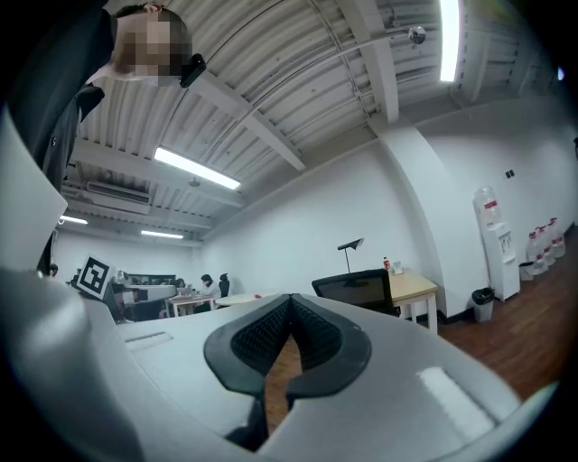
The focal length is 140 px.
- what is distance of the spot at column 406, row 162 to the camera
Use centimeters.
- 130.4 cm
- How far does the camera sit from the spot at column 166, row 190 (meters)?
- 2.341 m
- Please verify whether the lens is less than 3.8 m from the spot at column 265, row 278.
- yes
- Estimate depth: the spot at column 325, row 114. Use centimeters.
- 160.9 cm
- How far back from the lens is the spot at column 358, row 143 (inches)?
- 72.8 in
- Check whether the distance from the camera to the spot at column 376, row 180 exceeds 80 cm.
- yes
